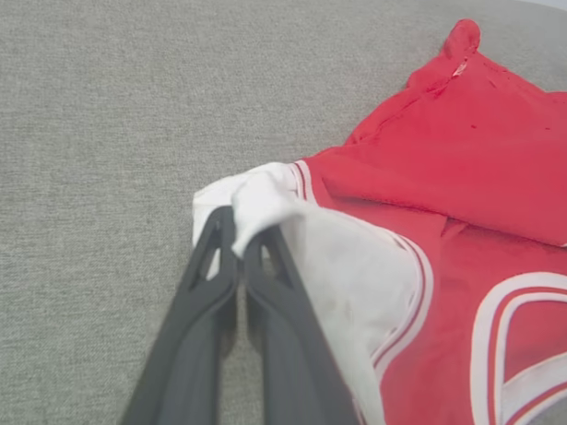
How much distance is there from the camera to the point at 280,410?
65 millimetres

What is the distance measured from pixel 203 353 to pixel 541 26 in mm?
598

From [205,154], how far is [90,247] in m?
0.081

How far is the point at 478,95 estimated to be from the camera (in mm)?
349

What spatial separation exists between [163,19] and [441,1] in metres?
0.322

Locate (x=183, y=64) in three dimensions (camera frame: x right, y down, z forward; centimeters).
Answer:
(-6.6, -9.9, 29.3)

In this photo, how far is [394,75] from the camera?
352 millimetres

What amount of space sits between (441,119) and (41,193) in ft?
0.855

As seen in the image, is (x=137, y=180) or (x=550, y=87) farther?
(x=550, y=87)

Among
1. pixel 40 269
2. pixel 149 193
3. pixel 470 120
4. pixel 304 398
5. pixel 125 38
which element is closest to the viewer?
pixel 304 398

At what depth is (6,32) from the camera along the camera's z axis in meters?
0.270

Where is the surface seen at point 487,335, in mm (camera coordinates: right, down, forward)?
(101, 61, 232)

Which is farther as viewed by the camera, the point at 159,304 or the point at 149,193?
the point at 149,193

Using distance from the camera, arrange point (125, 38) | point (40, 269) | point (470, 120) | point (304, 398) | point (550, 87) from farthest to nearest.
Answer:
point (550, 87) > point (470, 120) > point (125, 38) > point (40, 269) > point (304, 398)

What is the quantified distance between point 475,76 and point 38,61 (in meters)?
0.320

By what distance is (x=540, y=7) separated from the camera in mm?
569

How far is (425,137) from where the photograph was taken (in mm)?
306

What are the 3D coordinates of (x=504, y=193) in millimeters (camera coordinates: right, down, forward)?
(137, -12, 284)

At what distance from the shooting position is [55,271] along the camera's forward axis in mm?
194

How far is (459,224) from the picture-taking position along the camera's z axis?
0.267 m

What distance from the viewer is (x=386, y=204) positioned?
0.834 feet

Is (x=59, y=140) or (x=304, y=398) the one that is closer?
(x=304, y=398)

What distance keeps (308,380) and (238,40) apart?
0.306 m
